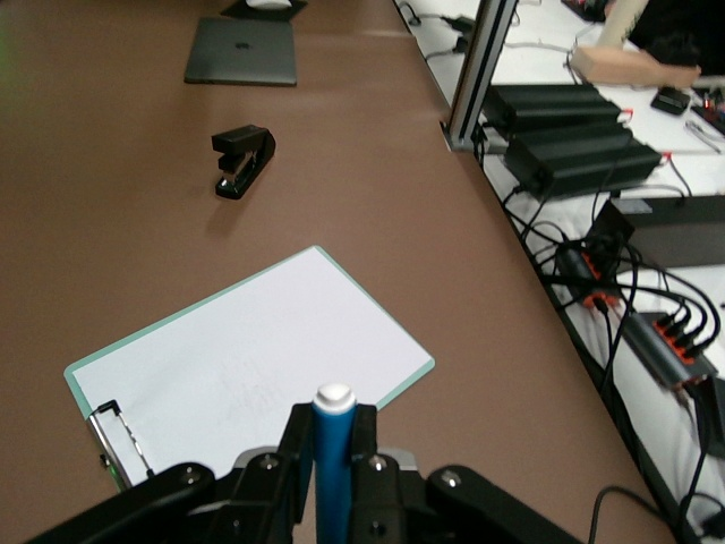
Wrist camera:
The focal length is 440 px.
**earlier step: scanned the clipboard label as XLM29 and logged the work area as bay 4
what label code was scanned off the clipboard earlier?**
XLM29

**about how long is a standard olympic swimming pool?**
an olympic swimming pool is 50 meters long.

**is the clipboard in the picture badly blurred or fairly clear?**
fairly clear

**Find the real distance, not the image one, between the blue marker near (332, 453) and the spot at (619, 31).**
approximately 54in

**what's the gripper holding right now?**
it's holding a blue marker-like cylinder with a white end.

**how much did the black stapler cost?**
i can't tell the stapler's price from a photo.

